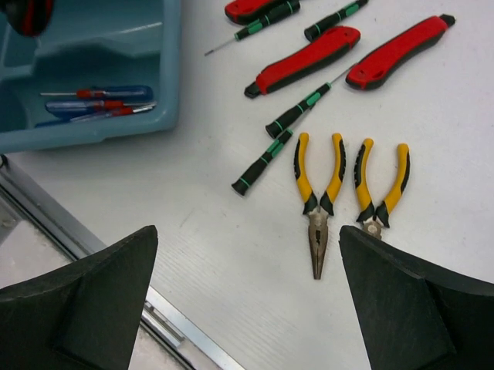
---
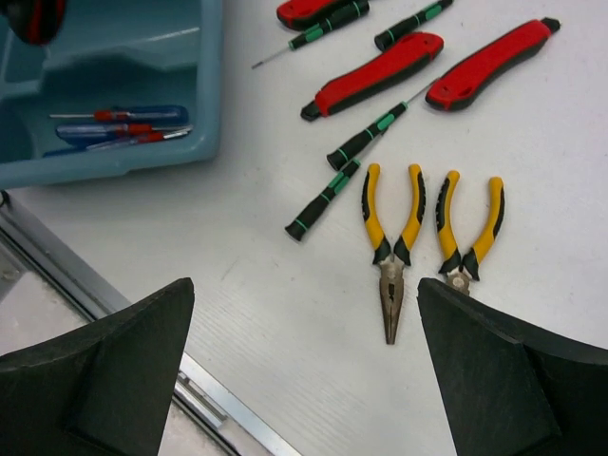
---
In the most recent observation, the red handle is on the right.
